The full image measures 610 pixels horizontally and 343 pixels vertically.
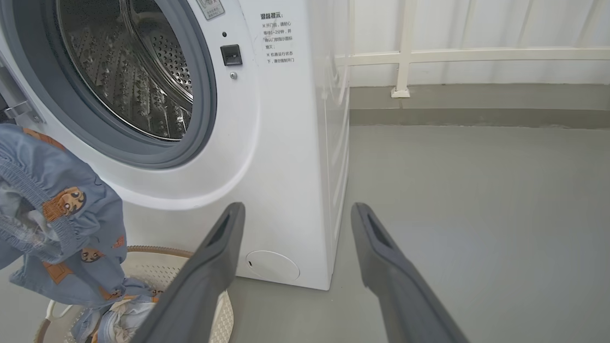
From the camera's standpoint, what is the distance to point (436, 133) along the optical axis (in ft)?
3.029

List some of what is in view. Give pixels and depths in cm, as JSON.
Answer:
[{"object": "white railing", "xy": [404, 58], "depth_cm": 95.5}]

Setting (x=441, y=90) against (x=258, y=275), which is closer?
(x=258, y=275)

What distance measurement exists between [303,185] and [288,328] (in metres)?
0.290

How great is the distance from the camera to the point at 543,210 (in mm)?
624

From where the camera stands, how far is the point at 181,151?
381 millimetres

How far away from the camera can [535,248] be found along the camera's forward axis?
549 millimetres

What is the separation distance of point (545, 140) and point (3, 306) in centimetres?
152.4

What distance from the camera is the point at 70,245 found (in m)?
0.258

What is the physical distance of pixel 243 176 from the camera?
36.5 centimetres

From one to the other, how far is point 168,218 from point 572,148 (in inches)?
42.22

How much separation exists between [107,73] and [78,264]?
1.426 feet

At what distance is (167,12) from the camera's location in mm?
267

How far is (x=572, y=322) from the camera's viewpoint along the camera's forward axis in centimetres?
43.5

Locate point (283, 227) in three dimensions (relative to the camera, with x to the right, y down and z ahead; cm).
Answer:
(-3.3, 8.6, 41.4)

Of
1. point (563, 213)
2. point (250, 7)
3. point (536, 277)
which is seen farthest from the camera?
point (563, 213)

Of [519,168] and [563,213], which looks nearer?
[563,213]

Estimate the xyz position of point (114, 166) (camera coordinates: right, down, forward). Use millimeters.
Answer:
(-329, -9, 441)
